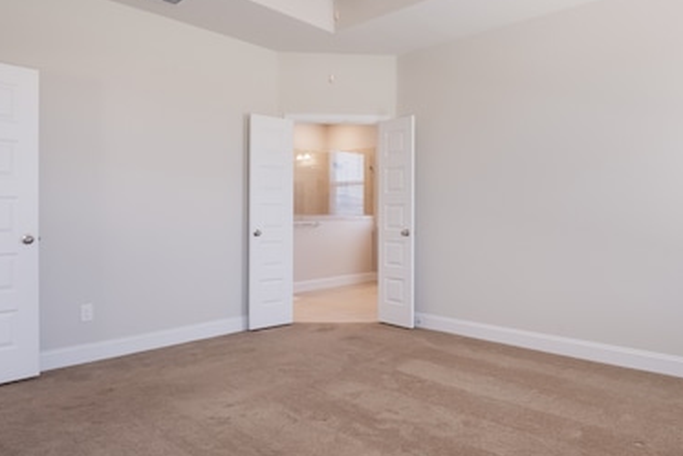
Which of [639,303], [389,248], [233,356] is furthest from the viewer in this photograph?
[389,248]

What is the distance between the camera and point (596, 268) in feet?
12.3

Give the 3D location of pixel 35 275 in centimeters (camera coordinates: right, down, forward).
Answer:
(-205, 33, 376)

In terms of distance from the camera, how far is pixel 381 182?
5.33 meters

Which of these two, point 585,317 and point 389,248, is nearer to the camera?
point 585,317

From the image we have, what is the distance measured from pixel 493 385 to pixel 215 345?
7.99 feet

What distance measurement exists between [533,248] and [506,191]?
0.56m

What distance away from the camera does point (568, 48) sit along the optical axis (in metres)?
3.91

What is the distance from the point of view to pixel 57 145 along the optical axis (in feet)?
13.2

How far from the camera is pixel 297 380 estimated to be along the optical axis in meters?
3.52

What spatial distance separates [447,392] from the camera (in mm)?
3151

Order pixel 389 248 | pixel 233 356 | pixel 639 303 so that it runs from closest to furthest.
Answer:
pixel 639 303
pixel 233 356
pixel 389 248

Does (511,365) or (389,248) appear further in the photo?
(389,248)

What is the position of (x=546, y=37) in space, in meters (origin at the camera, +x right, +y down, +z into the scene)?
(1.70, -1.56, 4.05)

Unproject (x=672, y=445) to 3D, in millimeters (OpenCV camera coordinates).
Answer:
(1614, 1059, 2308)

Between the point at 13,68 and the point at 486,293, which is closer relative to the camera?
the point at 13,68

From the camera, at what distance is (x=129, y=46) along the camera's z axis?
4380 millimetres

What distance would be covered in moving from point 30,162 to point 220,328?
2.08 meters

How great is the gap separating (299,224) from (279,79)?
2721 millimetres

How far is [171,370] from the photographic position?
3.84 m

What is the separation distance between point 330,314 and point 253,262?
126 cm

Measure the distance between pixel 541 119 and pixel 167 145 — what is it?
10.4 feet

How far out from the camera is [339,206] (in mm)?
8426
